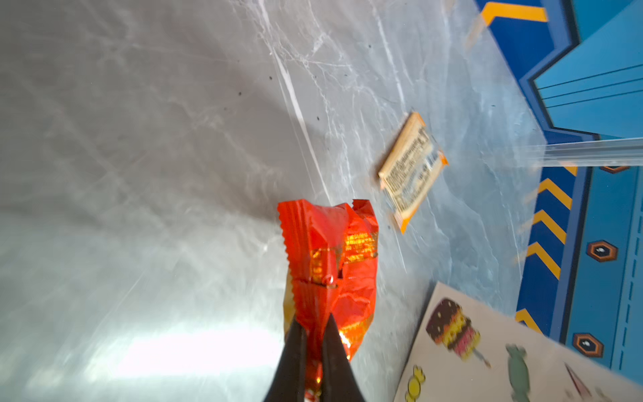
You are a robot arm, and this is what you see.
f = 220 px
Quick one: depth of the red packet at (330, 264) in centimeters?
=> approx. 9.1 cm
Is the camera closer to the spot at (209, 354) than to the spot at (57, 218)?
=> no
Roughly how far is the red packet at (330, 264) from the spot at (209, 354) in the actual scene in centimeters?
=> approx. 12.2 cm
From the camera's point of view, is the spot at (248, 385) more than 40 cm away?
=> no
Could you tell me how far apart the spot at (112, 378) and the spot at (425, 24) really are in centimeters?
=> approx. 38.5 cm
